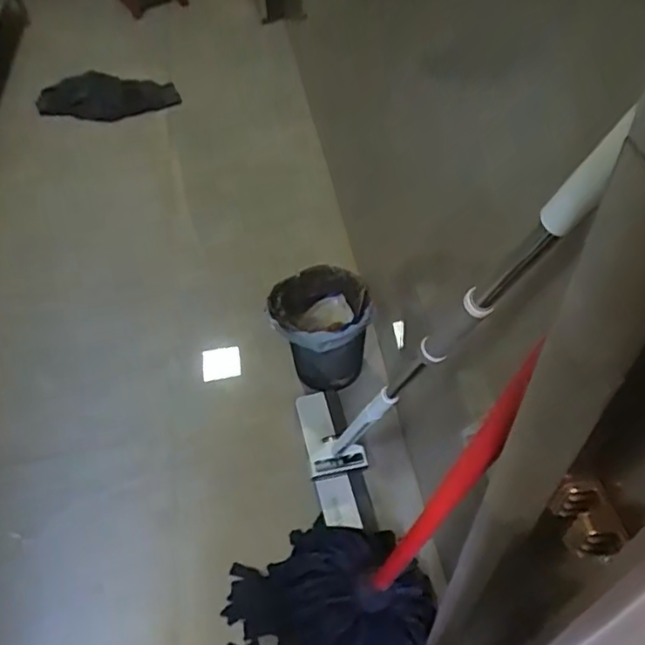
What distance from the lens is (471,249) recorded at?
1.395 metres

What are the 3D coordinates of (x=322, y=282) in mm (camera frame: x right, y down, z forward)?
(-1, -102, 1558)

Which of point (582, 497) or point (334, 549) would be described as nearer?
point (582, 497)

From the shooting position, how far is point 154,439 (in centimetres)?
177.4

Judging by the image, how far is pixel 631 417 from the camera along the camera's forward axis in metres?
0.302

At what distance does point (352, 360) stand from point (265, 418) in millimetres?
303

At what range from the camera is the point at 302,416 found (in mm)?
1620

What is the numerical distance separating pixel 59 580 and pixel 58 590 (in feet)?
0.075

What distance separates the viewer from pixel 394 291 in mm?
1549

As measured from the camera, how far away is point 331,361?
5.053 feet

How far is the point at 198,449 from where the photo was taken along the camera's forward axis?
1717 mm

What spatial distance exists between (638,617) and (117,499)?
4.873 ft

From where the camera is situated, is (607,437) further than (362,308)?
No

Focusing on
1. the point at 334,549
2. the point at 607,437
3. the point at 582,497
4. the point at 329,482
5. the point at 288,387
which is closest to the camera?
the point at 607,437

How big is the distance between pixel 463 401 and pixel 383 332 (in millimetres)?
371

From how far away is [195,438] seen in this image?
173.3cm

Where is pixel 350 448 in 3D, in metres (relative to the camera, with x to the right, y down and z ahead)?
(0.068, 0.300, 1.444)

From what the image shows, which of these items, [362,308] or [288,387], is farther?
[288,387]

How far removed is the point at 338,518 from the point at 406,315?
0.535m

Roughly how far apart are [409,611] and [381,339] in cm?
70.3

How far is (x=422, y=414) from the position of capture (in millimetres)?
1416

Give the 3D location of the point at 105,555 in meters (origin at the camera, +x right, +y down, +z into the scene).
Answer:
(-0.564, 0.607, 1.578)

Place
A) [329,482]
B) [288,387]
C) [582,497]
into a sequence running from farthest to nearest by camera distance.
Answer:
[288,387] > [329,482] > [582,497]
